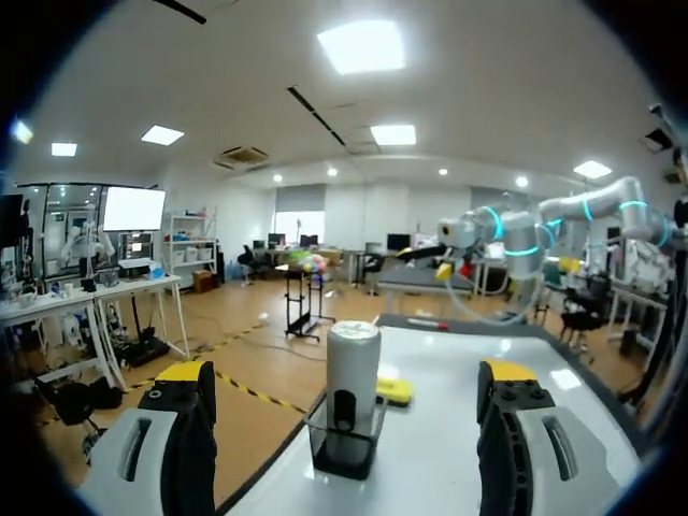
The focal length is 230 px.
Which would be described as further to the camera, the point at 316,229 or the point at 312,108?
the point at 316,229

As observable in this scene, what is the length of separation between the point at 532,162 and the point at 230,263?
6736 millimetres

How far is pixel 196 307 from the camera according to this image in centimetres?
284.8

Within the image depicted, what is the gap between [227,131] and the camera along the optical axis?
2.527 meters

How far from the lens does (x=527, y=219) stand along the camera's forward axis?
17.38 inches

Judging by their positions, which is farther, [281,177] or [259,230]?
[259,230]

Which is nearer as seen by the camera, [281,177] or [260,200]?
[281,177]

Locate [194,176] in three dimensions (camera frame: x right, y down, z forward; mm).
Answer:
(-3254, -1869, 3699)

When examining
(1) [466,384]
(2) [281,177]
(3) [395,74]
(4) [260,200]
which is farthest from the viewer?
(4) [260,200]

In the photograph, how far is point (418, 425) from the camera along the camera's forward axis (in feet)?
0.925

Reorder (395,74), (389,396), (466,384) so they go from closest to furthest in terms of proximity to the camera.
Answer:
(389,396)
(466,384)
(395,74)

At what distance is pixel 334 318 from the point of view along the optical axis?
118.25 inches

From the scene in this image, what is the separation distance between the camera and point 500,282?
4046mm

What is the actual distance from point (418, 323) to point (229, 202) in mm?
5310

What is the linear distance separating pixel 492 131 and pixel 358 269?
3.924 meters

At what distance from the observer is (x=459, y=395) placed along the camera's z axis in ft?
1.143

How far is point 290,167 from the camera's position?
4277 millimetres

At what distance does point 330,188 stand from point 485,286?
4.081 metres

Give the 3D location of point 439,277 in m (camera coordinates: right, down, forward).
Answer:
(0.187, 0.025, 0.449)

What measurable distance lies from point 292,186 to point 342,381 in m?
5.872

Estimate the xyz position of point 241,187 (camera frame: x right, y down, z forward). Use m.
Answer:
(-2.684, -1.950, 4.984)

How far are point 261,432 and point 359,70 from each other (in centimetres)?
278.3

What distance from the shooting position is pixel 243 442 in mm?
852
